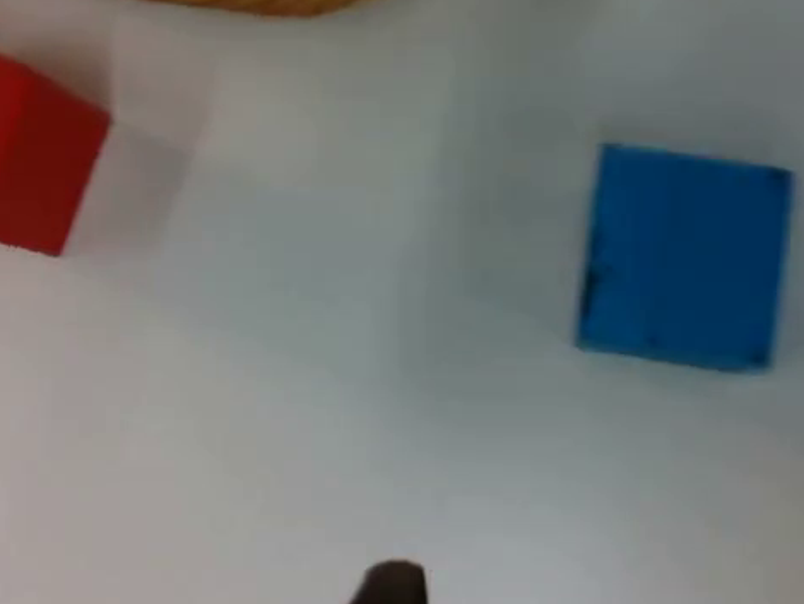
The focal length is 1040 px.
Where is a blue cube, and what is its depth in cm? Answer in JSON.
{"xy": [685, 255], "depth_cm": 26.2}
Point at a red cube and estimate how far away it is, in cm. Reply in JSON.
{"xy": [5, 141], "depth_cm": 28.1}
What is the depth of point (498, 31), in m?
0.321
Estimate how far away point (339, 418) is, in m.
0.316
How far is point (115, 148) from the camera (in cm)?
32.8
